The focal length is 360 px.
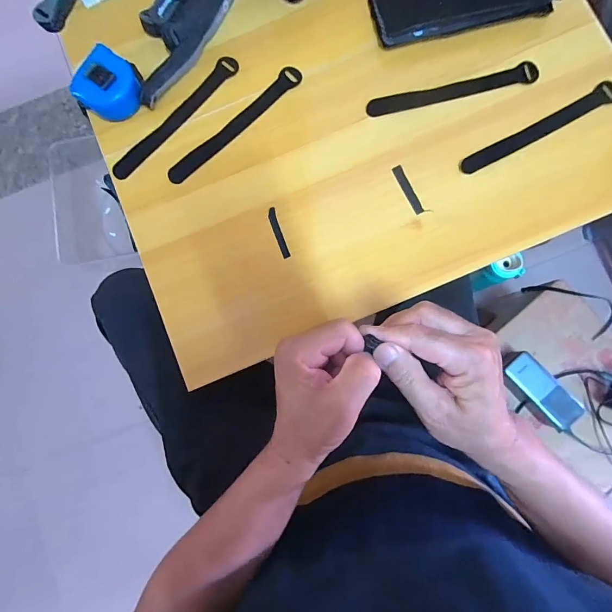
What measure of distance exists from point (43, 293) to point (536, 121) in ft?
4.26

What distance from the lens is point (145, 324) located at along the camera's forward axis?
0.41m

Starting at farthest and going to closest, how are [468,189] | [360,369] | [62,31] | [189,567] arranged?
1. [62,31]
2. [468,189]
3. [189,567]
4. [360,369]

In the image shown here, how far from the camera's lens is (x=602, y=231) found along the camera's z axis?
0.84 m

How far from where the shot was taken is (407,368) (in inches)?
10.21

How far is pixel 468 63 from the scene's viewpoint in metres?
0.43

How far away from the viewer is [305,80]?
0.43m

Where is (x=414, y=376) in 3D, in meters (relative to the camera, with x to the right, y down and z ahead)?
(0.077, 0.050, 0.257)

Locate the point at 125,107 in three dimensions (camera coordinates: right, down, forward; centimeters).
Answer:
(-21.2, -23.3, 42.3)

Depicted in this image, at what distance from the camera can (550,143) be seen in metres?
0.41

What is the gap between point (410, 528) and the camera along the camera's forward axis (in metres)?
0.28

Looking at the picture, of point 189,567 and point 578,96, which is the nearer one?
point 189,567

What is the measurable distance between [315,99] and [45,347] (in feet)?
3.91

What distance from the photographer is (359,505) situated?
32.0 centimetres

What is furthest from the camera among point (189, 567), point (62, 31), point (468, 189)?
point (62, 31)

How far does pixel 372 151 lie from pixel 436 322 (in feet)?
0.80

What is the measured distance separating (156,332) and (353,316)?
22.0 centimetres

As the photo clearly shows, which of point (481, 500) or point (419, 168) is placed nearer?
point (481, 500)

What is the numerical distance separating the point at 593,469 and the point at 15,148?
1509 millimetres

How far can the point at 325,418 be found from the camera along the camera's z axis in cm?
24.8

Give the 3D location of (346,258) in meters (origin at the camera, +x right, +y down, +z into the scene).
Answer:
(0.045, -0.052, 0.402)

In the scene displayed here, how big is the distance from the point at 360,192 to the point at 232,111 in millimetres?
187

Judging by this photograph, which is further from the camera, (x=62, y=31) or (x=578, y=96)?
(x=62, y=31)
